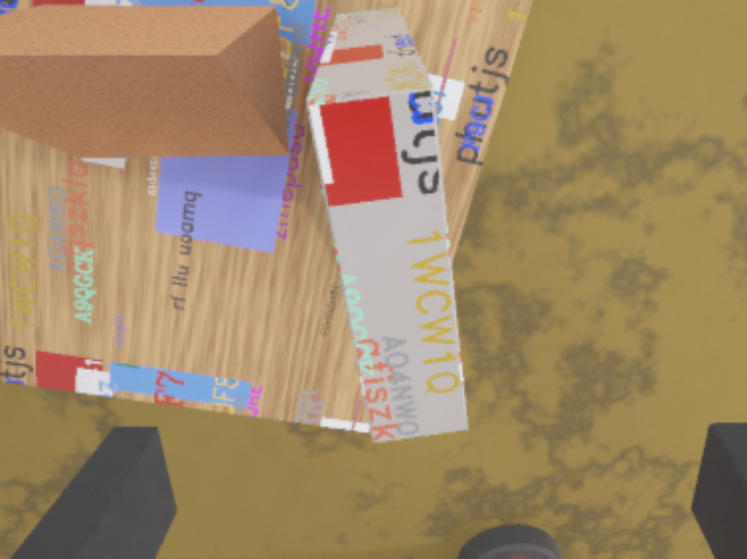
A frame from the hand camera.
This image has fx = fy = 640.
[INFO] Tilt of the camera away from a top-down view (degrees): 29
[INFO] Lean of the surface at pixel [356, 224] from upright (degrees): 90
